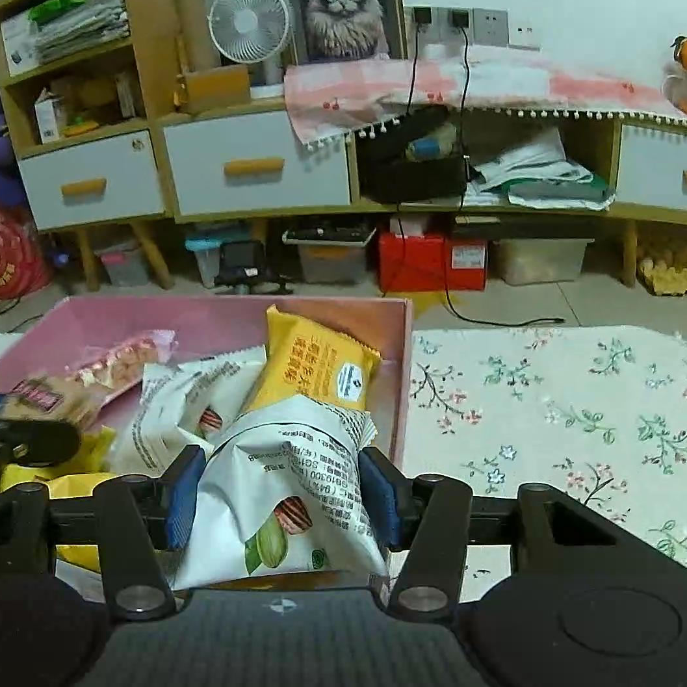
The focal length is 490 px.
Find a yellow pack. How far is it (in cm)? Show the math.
Position in the image: (316, 362)
Edge pixels: (267, 358), (370, 378)
Size in pixels = sqrt((370 - 267)^2 + (378 - 358)^2) = 105 px
True size: about 5.1 cm
Depth = focal length * true size / size in pixels = 490 * 5.1 / 105 = 23.8 cm
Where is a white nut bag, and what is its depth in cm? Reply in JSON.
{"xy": [277, 494], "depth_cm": 11.8}
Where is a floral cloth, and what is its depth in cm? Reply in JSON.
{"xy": [631, 420], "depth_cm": 22.2}
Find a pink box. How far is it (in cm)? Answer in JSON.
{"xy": [208, 324], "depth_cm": 31.0}
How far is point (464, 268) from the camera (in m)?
0.93
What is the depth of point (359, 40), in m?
0.92
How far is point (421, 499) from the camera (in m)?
0.09
